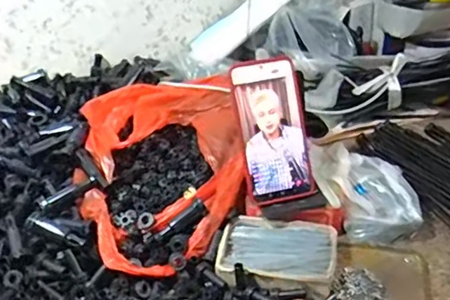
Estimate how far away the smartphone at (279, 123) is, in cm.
58.4
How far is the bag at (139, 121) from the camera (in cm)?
63.2
